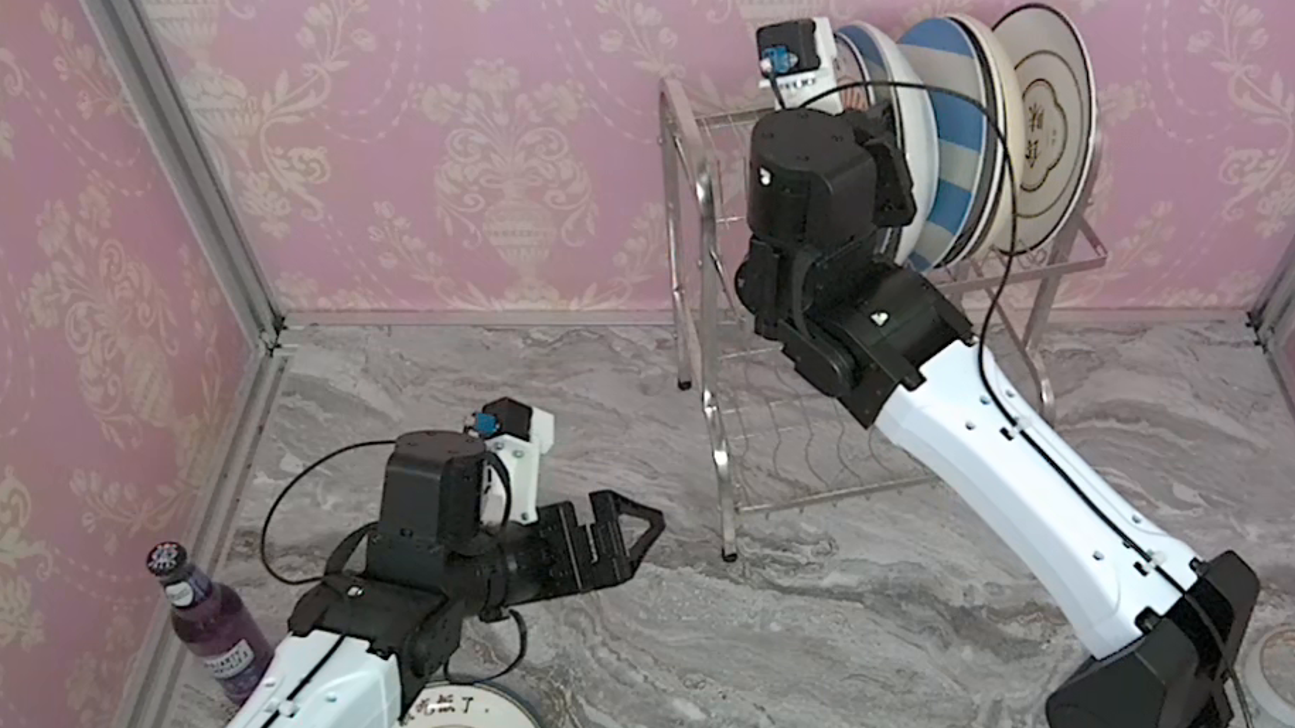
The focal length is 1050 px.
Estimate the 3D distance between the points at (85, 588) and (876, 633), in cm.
71.4
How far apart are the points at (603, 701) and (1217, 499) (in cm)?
65.3
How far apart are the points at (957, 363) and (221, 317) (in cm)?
93.2
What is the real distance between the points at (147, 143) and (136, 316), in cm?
17.5
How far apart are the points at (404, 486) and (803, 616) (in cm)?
47.0
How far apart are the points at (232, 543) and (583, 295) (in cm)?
46.9
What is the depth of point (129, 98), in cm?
100.3
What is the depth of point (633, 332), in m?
1.233
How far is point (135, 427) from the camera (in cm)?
101.7
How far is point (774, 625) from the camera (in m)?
0.987
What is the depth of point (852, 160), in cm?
56.6
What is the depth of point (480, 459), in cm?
66.4
